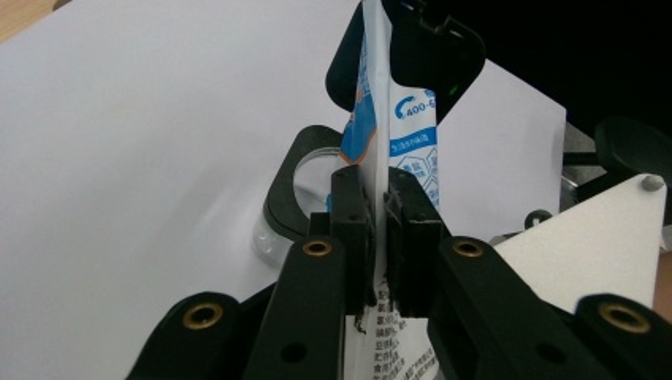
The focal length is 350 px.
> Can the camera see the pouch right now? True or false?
true
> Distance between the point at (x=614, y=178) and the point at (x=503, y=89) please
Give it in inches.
6.4
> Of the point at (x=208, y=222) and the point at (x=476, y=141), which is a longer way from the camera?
point at (x=476, y=141)
